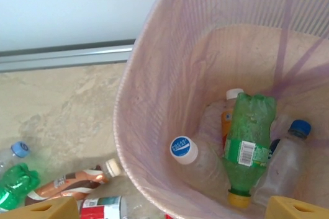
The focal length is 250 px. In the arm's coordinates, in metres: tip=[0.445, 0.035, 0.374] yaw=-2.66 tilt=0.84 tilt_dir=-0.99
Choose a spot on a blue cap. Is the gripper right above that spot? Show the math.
Blue cap: pixel (183, 149)
Going straight down, the gripper lands at: (183, 209)
Error right in the image ≈ -0.007 m
Error up in the image ≈ 0.070 m
Image right, in the arm's axes = (cos(yaw), sin(yaw)) = (cos(-2.66), sin(-2.66)) = (-0.886, -0.463)
Image up, in the arm's axes = (-sin(yaw), cos(yaw)) = (0.463, -0.886)
Move = error right × image right + error up × image up = -0.007 × (-0.886, -0.463) + 0.070 × (0.463, -0.886) = (0.039, -0.059) m
Goal = tip + move = (0.445, 0.035) + (0.039, -0.059) = (0.484, -0.024) m
Distance to move = √(0.039² + (-0.059)²) = 0.071 m
Lined up (within 0.02 m)? 0.071 ≥ 0.02, so no
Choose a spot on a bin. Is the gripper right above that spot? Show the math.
Bin: pixel (135, 90)
Going straight down, the gripper lands at: (183, 209)
Error right in the image ≈ -0.037 m
Error up in the image ≈ 0.091 m
Image right, in the arm's axes = (cos(yaw), sin(yaw)) = (cos(-2.66), sin(-2.66)) = (-0.886, -0.463)
Image up, in the arm's axes = (-sin(yaw), cos(yaw)) = (0.463, -0.886)
Move = error right × image right + error up × image up = -0.037 × (-0.886, -0.463) + 0.091 × (0.463, -0.886) = (0.075, -0.063) m
Goal = tip + move = (0.445, 0.035) + (0.075, -0.063) = (0.520, -0.028) m
Distance to move = √(0.075² + (-0.063)²) = 0.098 m
Lined up (within 0.02 m)? 0.098 ≥ 0.02, so no
